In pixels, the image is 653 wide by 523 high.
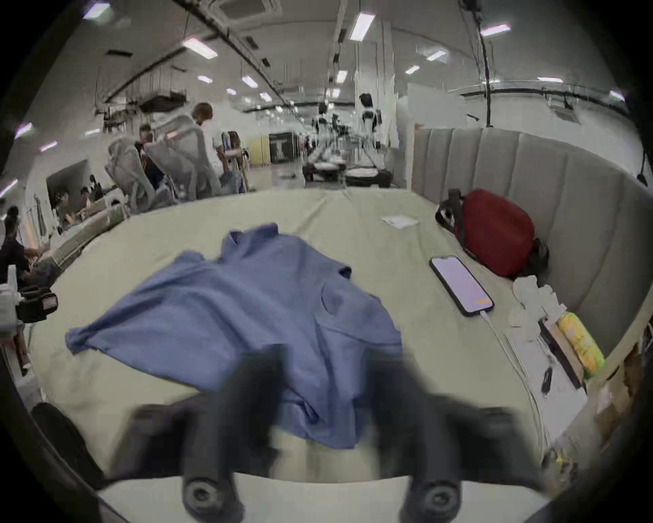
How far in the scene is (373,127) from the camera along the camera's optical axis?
231.4 cm

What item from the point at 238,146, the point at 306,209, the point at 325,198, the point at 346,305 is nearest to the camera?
the point at 346,305

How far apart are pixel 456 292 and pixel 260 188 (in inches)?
145.83

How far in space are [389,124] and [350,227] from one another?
3.45 m

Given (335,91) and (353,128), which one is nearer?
(353,128)

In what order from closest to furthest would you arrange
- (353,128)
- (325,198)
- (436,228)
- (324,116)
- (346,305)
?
(346,305)
(436,228)
(325,198)
(353,128)
(324,116)

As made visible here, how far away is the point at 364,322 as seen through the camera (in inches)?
8.85

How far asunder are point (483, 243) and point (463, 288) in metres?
0.17

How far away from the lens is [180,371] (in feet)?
0.56

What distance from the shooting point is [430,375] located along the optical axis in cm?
18.9

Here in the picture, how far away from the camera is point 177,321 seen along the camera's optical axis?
22.9cm

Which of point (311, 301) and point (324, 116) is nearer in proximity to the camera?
point (311, 301)

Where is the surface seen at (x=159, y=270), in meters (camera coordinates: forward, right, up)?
(0.372, -0.423, -0.021)

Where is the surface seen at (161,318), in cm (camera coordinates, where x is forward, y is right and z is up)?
(22.8, -26.6, -9.2)

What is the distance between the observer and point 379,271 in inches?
14.43

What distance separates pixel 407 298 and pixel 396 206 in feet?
1.62

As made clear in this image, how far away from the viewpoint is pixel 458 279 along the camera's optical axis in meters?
0.32

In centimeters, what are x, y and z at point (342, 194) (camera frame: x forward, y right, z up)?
(84.9, 7.2, 30.8)

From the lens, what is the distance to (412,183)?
0.93m

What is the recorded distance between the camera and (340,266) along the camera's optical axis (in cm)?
35.2

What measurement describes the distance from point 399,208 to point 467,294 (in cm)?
46.9

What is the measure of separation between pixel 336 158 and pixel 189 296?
13.919 ft

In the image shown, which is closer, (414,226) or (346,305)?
(346,305)
